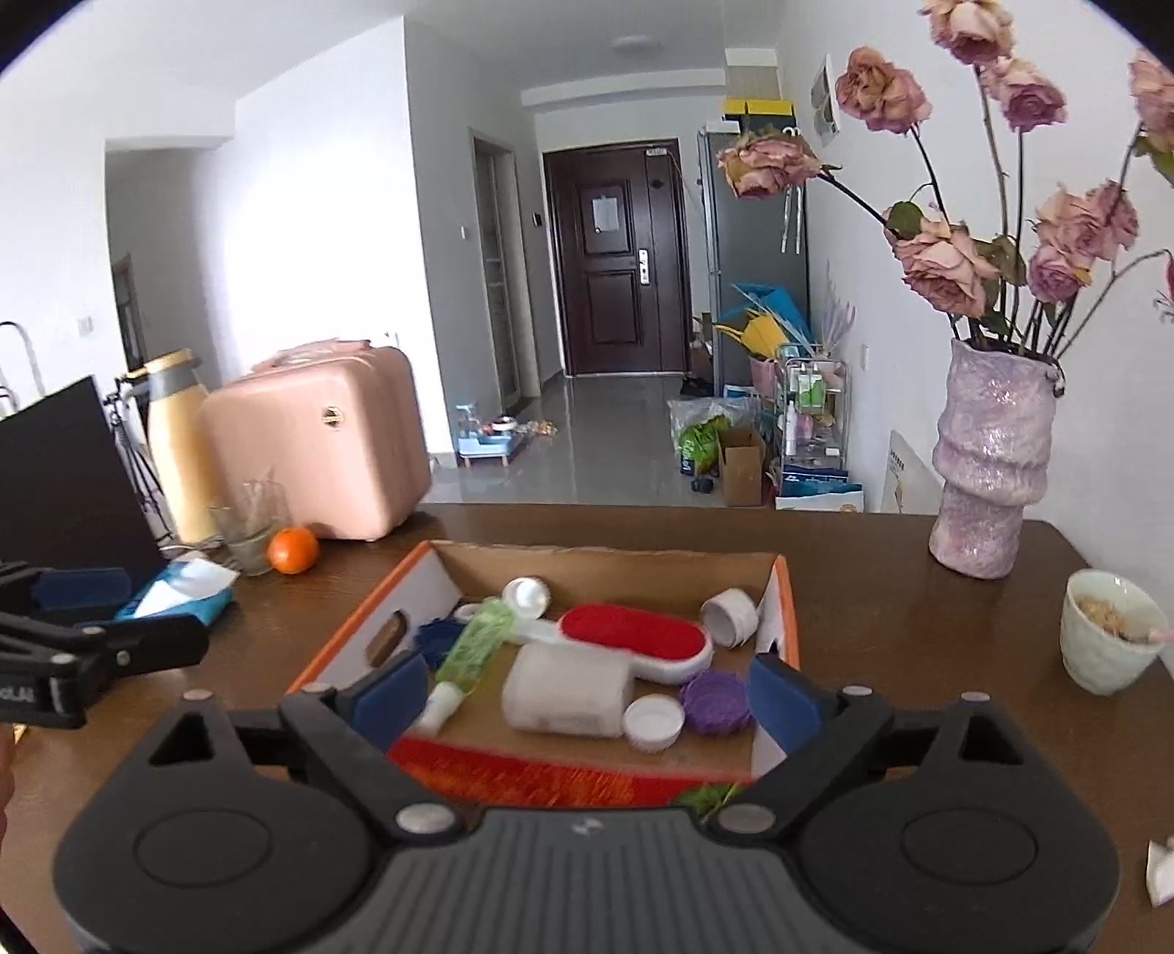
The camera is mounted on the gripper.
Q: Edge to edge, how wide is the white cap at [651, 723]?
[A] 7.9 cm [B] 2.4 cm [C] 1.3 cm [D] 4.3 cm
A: D
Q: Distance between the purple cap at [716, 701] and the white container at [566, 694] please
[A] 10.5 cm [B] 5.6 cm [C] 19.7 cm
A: A
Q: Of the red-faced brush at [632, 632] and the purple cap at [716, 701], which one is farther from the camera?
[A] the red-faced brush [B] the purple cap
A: A
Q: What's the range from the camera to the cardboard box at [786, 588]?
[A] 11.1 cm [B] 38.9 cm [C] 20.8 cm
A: B
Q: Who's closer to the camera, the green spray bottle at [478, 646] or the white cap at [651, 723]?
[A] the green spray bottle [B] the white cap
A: B
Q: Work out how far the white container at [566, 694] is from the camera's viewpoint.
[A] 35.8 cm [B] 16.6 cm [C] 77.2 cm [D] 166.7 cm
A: A
